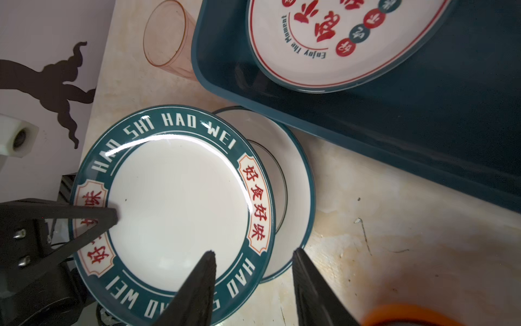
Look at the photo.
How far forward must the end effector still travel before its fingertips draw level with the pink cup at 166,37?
About 0.189 m.
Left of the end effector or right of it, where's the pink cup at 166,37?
Left, I think.
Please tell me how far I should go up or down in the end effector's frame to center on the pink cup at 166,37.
It's 0.107 m up.
